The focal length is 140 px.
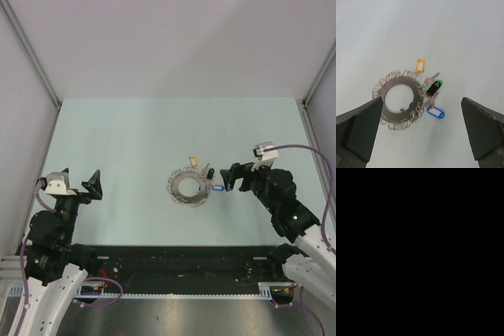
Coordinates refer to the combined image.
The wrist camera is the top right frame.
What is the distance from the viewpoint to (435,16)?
0.52m

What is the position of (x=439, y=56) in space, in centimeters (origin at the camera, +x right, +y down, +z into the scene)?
(6.0, -8.6, 43.3)

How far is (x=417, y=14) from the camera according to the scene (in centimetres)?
54.5

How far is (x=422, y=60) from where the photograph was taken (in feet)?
1.44

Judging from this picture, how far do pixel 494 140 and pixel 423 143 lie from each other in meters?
0.27

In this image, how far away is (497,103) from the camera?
0.33 metres

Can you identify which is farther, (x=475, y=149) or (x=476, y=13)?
(x=476, y=13)

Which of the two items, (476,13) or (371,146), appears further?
(476,13)

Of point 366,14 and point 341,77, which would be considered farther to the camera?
point 366,14

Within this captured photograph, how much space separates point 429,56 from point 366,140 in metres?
0.36

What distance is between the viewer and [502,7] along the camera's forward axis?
18.54 inches

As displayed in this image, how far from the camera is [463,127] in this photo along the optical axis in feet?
1.06

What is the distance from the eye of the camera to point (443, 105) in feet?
1.17

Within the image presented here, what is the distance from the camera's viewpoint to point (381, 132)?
361 millimetres

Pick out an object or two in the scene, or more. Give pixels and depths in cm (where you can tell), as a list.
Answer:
- yellow tag (420, 65): 43.0 cm
- keyring (401, 81)
- blue tag (435, 112): 35.2 cm
- black tag (432, 89): 38.1 cm

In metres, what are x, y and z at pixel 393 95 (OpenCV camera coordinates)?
(-0.076, 0.033, 0.403)

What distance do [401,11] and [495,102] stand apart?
1.643 feet
